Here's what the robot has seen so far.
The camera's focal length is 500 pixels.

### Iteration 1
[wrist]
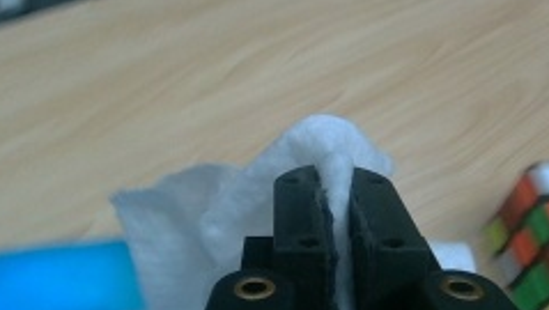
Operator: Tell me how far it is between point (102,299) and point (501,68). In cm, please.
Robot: 31.3 cm
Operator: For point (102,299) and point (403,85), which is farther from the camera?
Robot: point (403,85)
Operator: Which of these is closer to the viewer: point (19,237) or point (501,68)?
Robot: point (19,237)

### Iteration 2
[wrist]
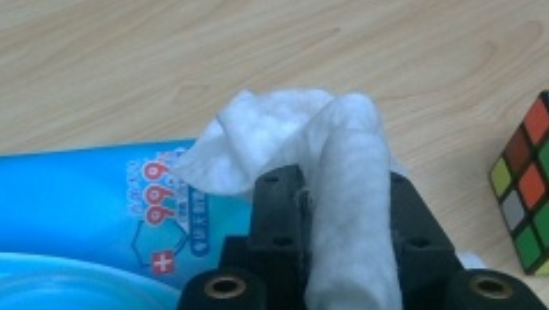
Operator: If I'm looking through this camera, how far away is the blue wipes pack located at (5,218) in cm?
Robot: 14.8 cm

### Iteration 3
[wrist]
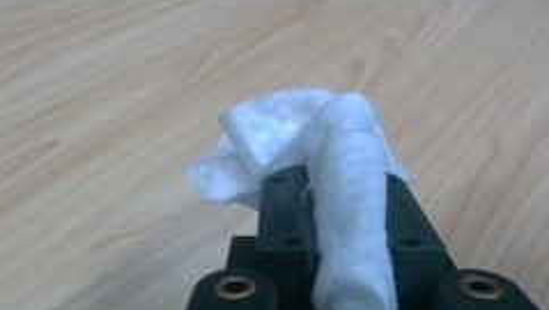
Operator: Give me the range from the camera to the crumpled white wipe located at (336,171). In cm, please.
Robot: 8.5 cm
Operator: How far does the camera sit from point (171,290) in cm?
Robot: 18.6 cm
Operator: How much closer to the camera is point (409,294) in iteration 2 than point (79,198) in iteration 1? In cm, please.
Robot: 19.5 cm

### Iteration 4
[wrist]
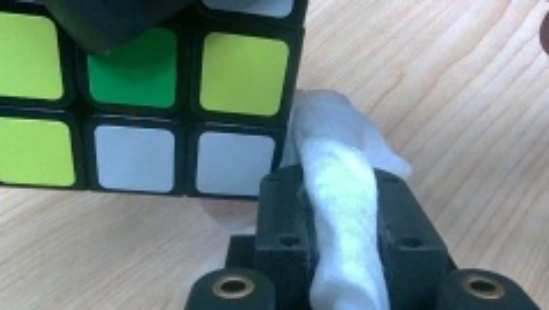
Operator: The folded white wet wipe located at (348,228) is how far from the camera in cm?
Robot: 8.1 cm
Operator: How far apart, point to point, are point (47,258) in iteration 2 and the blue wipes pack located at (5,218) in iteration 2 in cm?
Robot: 1.8 cm

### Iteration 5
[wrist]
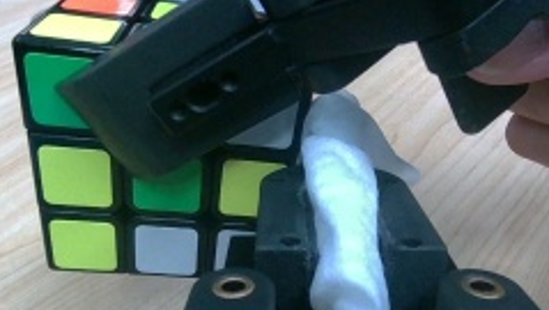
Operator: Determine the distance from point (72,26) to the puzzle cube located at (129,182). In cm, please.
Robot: 2.8 cm
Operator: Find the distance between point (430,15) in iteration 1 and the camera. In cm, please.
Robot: 39.8 cm
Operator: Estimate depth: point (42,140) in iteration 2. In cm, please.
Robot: 24.8 cm
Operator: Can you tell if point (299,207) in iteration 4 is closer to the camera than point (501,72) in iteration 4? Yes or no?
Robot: yes
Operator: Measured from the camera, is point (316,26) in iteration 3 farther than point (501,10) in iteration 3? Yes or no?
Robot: no
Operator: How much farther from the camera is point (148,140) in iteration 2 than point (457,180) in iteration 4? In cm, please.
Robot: 5.5 cm
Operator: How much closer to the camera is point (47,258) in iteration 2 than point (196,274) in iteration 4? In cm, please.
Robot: 2.5 cm
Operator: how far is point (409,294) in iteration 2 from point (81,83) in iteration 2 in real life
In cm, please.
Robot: 24.1 cm
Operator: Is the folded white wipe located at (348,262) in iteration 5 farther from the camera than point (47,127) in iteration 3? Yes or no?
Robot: no
